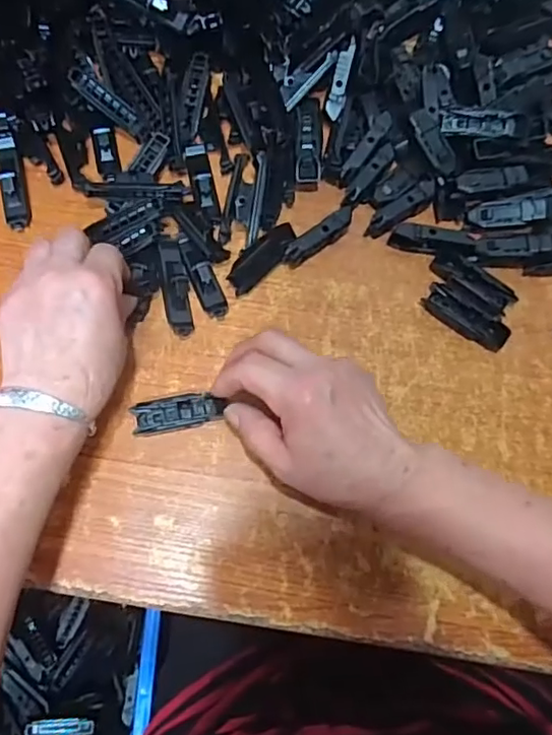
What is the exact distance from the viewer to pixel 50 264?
0.355m

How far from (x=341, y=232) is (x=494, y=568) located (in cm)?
26.3

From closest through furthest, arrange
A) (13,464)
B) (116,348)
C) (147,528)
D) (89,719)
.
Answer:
(13,464) → (116,348) → (147,528) → (89,719)

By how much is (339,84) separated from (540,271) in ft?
0.729

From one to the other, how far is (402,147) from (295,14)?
5.49 inches

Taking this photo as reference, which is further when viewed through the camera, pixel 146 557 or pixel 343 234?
pixel 343 234

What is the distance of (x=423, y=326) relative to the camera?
45.5 centimetres

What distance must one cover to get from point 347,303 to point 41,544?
0.280 meters

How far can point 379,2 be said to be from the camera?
20.51 inches

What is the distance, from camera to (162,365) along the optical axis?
1.400ft

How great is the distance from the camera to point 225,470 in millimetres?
408

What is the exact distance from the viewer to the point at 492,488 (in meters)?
0.331

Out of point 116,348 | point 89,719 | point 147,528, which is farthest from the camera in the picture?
point 89,719

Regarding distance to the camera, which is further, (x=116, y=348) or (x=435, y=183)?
(x=435, y=183)

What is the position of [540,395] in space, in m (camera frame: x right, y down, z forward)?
(0.194, 0.020, 0.446)

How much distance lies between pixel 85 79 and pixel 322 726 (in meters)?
0.512

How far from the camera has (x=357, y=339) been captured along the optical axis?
45.0cm

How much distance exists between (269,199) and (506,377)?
0.742 ft

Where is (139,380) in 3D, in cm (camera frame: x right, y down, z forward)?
(-10.0, 0.9, 42.1)

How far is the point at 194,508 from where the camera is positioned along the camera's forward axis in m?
0.398

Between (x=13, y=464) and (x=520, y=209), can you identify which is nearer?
(x=13, y=464)

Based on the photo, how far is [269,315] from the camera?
44.8cm

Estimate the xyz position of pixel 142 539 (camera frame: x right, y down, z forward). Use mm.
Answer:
(-90, 116, 389)
